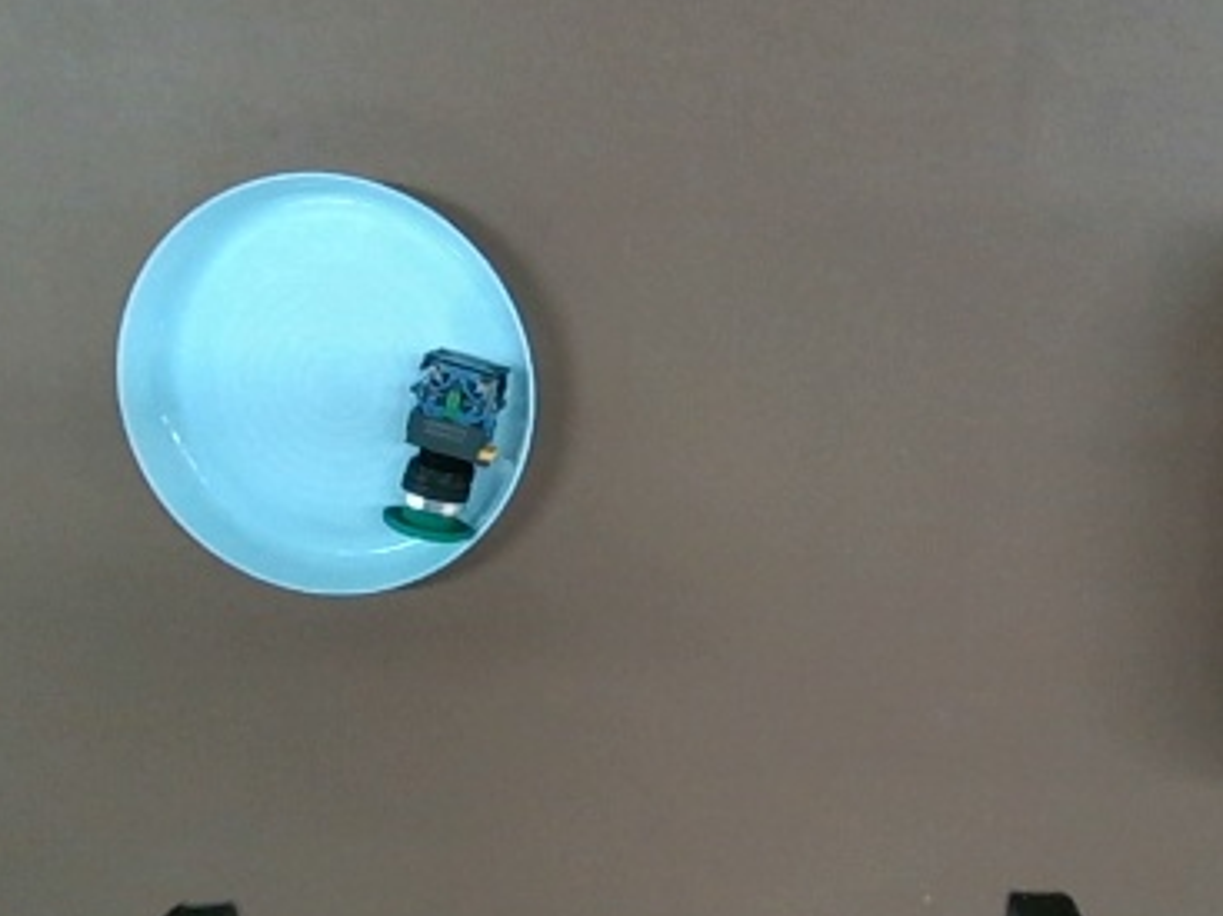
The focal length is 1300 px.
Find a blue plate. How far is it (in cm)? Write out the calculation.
Pixel: (284, 318)
Opposite edges: (324, 174), (324, 591)
Size in the image = 591 - 174 = 417 px
True size ~ 18.3 cm
Depth = focal length * true size / size in the image = 1300 * 18.3 / 417 = 57.1 cm
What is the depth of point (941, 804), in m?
0.592
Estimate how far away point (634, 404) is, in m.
0.566
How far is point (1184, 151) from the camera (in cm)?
52.8
